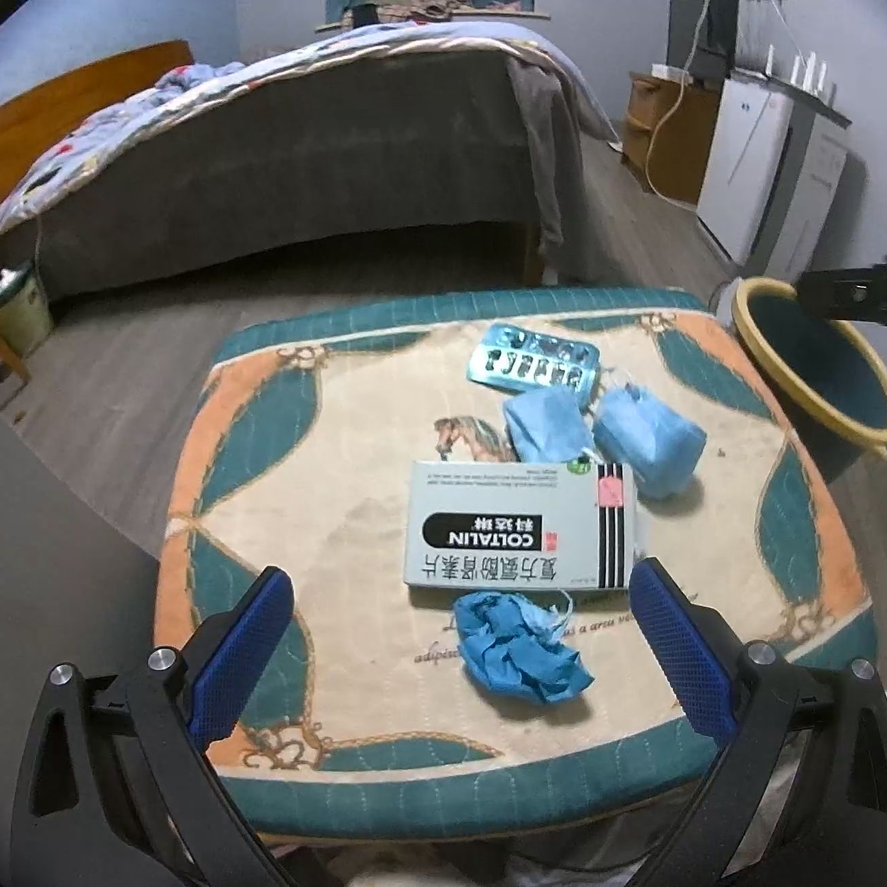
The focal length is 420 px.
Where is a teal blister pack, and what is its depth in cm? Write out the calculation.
Location: (535, 362)
Opposite edges: (473, 350), (599, 379)
Size in the image = √((599 - 473)² + (379 - 350)²) = 129 px
Real size ≈ 10.4 cm
Distance from the camera = focal length · real size / size in the image = 420 · 10.4 / 129 = 33.9 cm
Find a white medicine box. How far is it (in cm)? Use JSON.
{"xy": [518, 526], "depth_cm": 22.3}
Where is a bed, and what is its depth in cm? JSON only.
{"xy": [299, 151], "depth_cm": 60.9}
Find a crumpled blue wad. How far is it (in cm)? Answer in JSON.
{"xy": [518, 649], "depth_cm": 18.0}
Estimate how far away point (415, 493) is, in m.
0.23
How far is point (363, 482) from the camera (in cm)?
27.5
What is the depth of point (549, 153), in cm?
54.8
